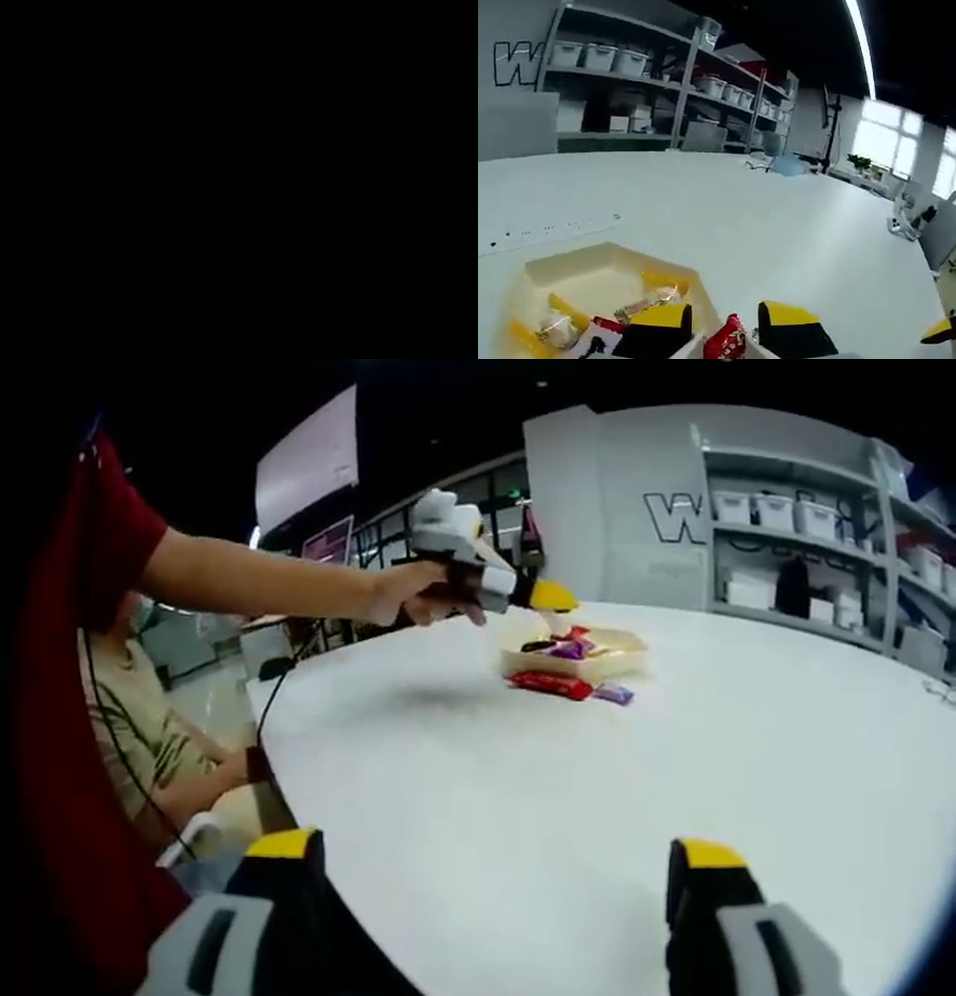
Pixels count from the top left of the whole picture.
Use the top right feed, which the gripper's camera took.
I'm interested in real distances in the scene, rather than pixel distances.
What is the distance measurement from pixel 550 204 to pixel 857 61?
4621mm

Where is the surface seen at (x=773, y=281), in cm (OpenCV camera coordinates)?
(7.6, 13.7, 28.0)

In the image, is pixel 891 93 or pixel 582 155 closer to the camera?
pixel 582 155

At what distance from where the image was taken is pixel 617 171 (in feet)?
2.104

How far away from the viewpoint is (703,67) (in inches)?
116.89

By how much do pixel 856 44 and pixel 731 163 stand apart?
3321 millimetres

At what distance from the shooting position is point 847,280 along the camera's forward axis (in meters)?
0.302

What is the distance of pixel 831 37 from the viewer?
2765 millimetres

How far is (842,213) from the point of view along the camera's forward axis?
68.2 centimetres

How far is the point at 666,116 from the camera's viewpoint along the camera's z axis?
9.376ft

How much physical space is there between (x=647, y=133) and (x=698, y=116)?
41.89 inches

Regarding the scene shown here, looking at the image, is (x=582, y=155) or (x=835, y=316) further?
(x=582, y=155)

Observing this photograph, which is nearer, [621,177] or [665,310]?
[665,310]

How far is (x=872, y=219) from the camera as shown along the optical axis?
2.315 feet

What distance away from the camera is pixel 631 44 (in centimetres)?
219.6

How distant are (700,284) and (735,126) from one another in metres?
3.710

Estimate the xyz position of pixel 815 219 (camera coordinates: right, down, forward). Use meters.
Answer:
(0.268, 0.103, 0.575)
